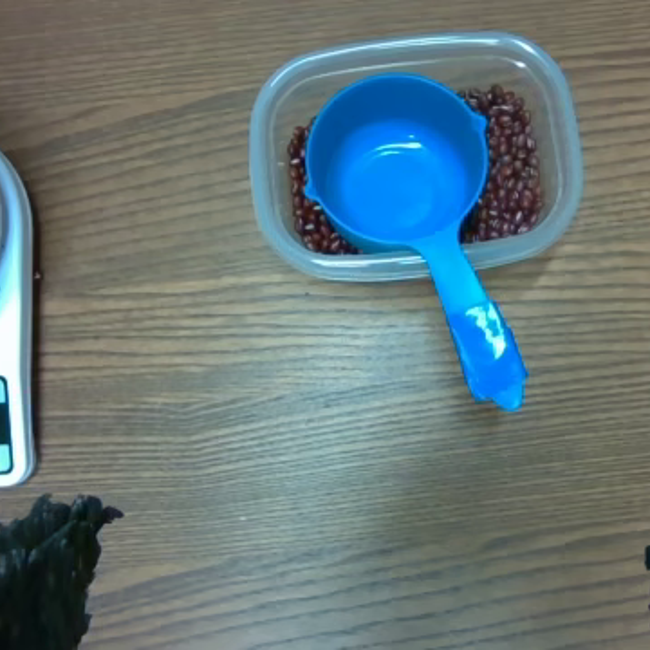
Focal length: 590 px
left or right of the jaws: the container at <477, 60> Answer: Right
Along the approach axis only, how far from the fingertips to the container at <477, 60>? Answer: 25.8 cm
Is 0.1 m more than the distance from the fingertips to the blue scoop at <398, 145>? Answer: No
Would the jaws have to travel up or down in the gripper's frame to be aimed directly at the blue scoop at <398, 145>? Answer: Up
